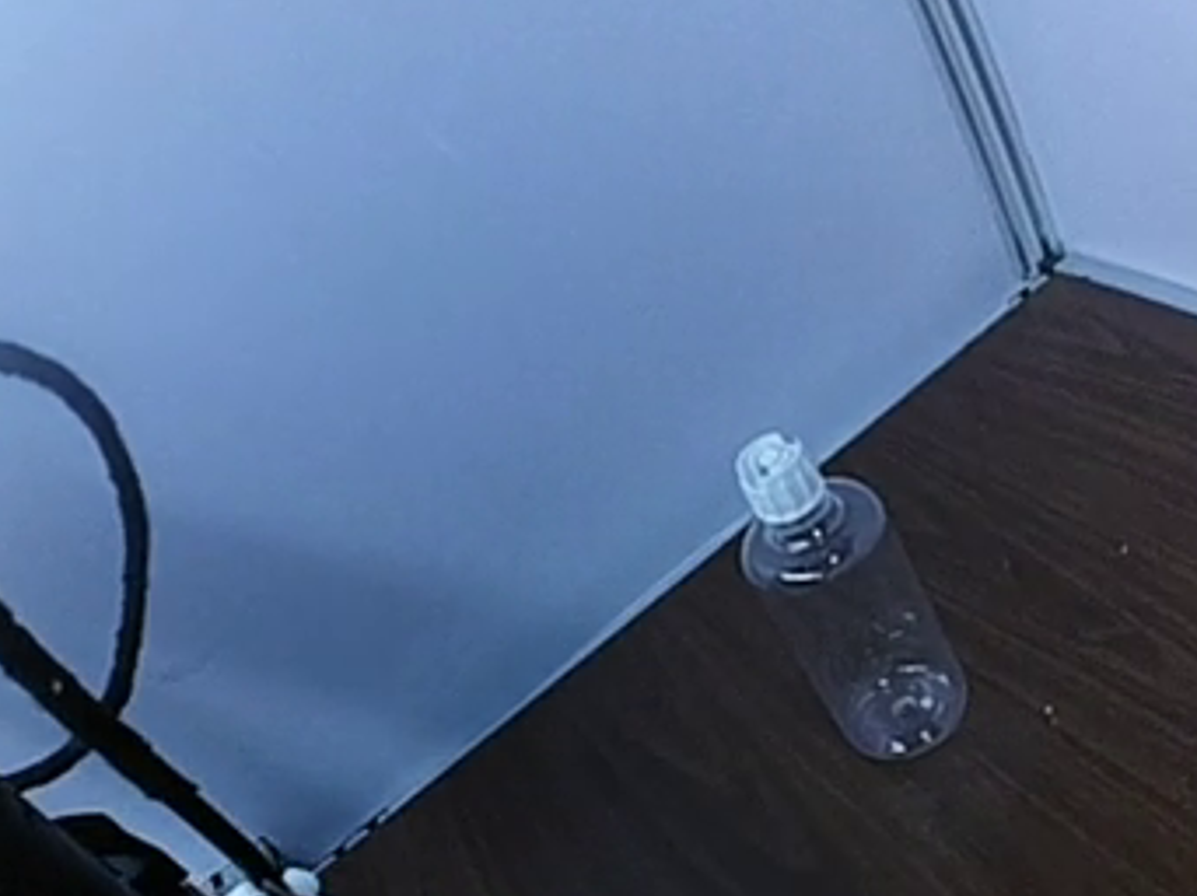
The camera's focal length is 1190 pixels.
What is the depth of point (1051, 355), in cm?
77.3
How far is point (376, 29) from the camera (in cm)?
61.3
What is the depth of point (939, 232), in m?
0.858
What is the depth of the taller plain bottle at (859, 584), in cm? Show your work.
True span ≈ 6.5 cm
Opposite edges: (781, 627), (907, 559)
Span in the image = √((907 − 781)² + (627 − 559)²) = 143 px
Depth = focal length × true span ÷ span in the image = 1190 × 6.5 ÷ 143 = 54.1 cm
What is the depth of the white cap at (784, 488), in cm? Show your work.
True span ≈ 3.8 cm
Opposite edges: (760, 439), (801, 521)
Span in the image = √((801 − 760)² + (521 − 439)²) = 92 px
Depth = focal length × true span ÷ span in the image = 1190 × 3.8 ÷ 92 = 49.2 cm
